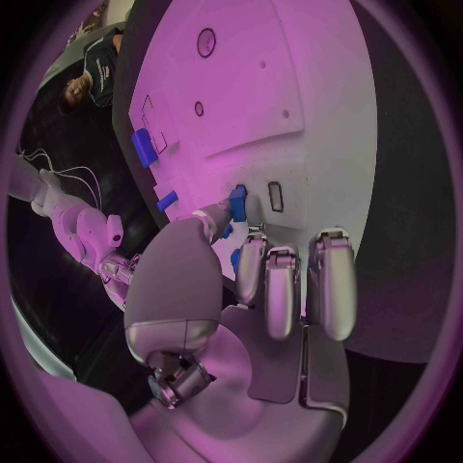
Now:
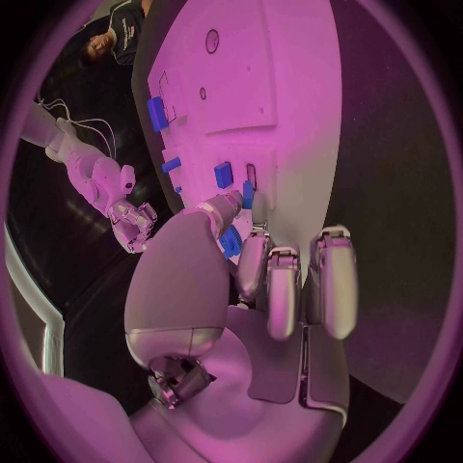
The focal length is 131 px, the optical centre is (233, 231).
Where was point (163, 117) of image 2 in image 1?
[151, 149]
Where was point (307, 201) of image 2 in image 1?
[345, 210]
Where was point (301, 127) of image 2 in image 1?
[334, 128]
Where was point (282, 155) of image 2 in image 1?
[313, 165]
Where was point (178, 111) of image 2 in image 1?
[169, 137]
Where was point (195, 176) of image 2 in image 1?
[196, 208]
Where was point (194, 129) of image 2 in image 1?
[190, 155]
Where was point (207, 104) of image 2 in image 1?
[206, 120]
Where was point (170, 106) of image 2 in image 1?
[158, 134]
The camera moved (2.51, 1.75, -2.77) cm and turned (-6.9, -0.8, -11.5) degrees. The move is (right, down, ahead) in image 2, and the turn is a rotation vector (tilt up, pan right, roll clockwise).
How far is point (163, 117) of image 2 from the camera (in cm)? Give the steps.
Same point in image 1: (151, 149)
Lens distortion: too large to triangulate
Estimated depth ~ 21.2 cm
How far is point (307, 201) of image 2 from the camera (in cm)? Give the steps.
Same point in image 1: (345, 210)
Lens distortion: too large to triangulate
Estimated depth ~ 10.7 cm
